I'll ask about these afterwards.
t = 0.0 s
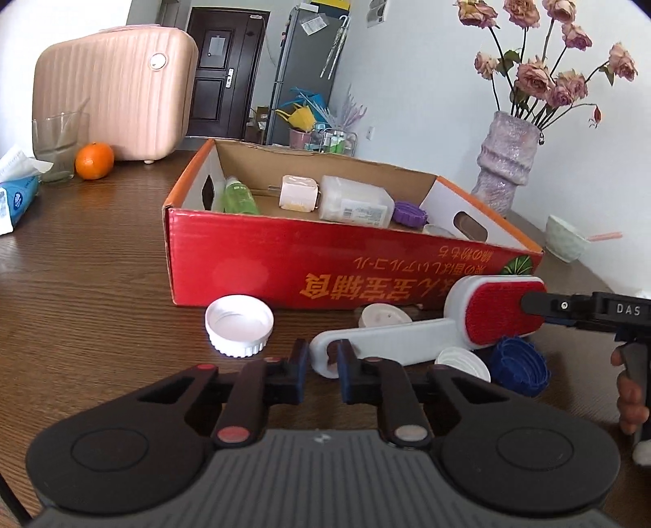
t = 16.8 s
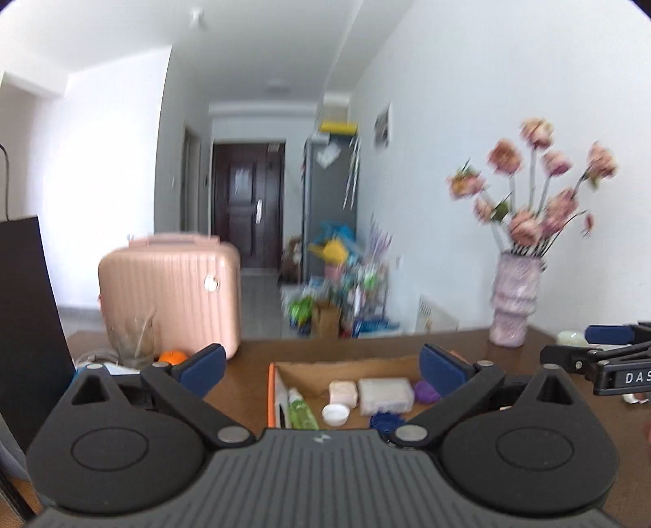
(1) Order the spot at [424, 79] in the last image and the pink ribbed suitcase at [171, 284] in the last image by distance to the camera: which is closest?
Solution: The pink ribbed suitcase at [171, 284] in the last image is closest.
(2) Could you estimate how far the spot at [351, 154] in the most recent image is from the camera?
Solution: Approximately 3.020 meters.
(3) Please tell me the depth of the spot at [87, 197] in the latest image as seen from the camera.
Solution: That's 2.216 meters.
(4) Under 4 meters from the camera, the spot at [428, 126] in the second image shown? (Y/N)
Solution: Y
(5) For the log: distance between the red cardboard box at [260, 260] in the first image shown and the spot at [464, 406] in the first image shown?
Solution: roughly 0.140 meters
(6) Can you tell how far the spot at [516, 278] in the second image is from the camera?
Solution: Close to 0.636 meters.
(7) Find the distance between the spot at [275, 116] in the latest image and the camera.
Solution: 4.361 meters from the camera.
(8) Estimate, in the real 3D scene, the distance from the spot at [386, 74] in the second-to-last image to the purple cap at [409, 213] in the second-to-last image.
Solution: About 1.715 meters apart.
